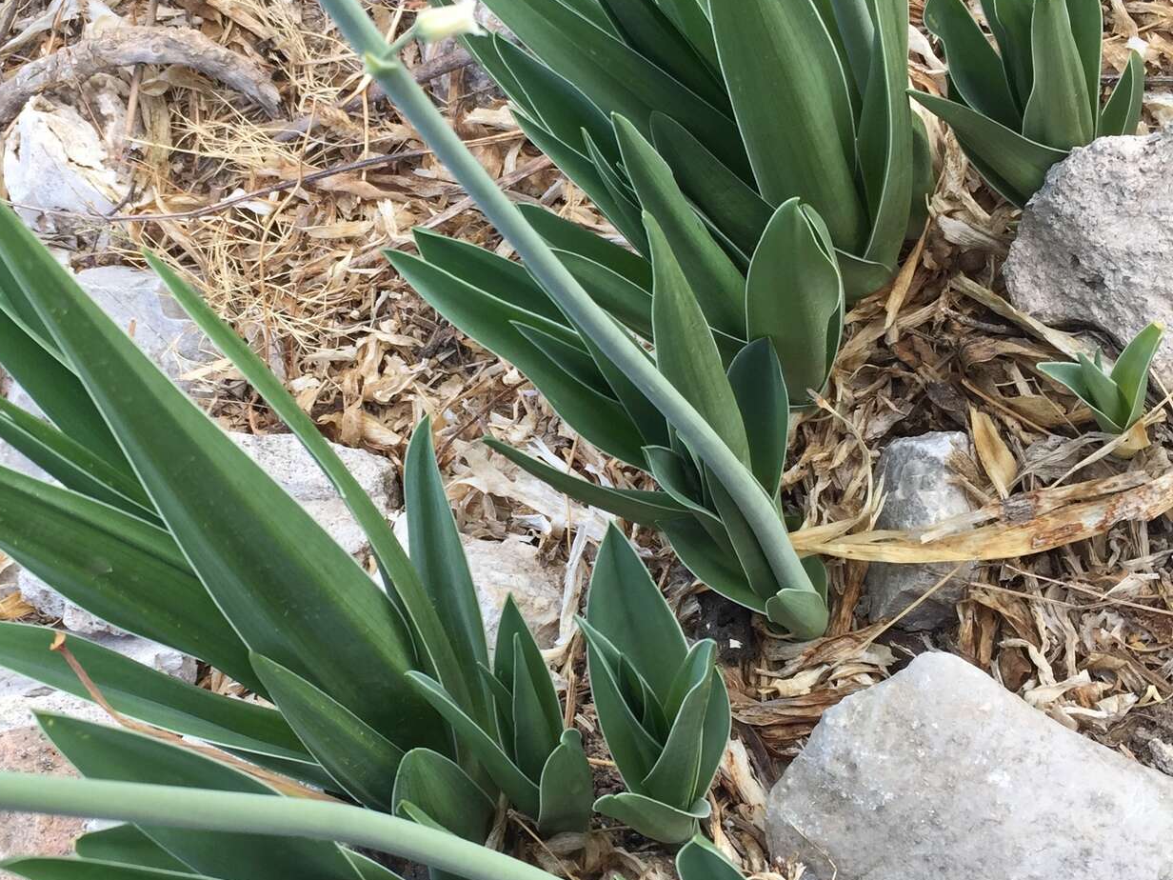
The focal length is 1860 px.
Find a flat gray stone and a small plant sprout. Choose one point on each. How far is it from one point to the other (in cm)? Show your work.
Flat gray stone: at (916, 510), depth ≈ 87.8 cm
Small plant sprout: at (1029, 57), depth ≈ 87.5 cm
Gap in the image plane ≈ 22.0 cm
Depth gap = 87.8 - 87.5 = 0.3 cm
Straight-line distance = √(gap in the image plane² + depth gap²) = √(22.0² + 0.3²) = 22.0 cm
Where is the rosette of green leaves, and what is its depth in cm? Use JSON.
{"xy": [702, 29], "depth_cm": 86.5}
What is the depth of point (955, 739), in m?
0.793
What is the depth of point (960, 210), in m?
0.944
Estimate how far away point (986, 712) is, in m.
0.797
